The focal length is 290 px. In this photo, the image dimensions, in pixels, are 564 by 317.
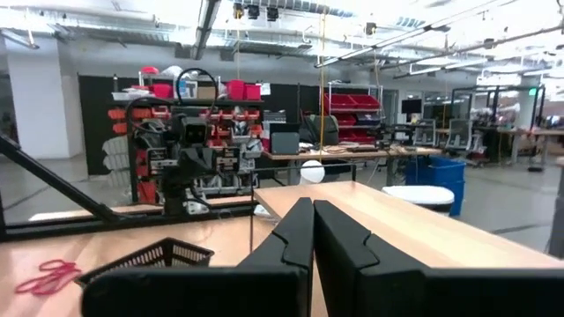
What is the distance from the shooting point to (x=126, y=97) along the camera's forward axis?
241.4cm

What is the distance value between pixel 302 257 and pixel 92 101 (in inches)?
183.34

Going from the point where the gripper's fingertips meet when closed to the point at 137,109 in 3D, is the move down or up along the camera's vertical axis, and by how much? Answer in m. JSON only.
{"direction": "up", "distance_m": 0.455}

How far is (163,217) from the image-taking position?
2.275 ft

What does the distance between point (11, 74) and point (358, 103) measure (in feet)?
17.981

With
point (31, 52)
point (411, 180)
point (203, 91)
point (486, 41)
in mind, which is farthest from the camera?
point (486, 41)

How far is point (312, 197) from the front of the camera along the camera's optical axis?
0.425 meters

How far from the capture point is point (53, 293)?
16.78 inches

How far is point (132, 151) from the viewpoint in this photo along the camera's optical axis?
2.521m

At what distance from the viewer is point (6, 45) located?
4.005 metres

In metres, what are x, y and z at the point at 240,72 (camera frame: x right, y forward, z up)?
(-0.735, 4.833, 1.496)

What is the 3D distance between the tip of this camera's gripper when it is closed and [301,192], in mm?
347

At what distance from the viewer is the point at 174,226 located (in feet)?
2.260

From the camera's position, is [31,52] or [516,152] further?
[516,152]

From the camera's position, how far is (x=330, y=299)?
0.250 feet

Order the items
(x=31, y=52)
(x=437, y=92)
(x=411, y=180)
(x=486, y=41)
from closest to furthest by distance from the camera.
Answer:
(x=411, y=180), (x=31, y=52), (x=486, y=41), (x=437, y=92)

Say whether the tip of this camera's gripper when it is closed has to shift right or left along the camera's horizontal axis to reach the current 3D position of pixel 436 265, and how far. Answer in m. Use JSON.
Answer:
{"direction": "right", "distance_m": 0.115}

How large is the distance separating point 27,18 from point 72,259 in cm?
500.3

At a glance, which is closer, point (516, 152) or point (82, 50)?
point (82, 50)

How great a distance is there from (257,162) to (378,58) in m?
3.771

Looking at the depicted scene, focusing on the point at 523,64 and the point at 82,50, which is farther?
the point at 523,64

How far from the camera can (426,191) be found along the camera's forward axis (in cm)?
184.5

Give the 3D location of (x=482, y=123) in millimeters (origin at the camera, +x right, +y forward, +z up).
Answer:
(3520, 4979, 651)

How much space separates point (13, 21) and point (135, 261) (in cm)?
520.5

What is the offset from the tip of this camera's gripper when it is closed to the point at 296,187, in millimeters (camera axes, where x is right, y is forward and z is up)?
(12, 369, -28)

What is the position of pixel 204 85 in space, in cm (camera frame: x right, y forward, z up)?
(-62.5, 226.2, 59.5)

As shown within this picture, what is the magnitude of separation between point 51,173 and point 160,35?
14.323ft
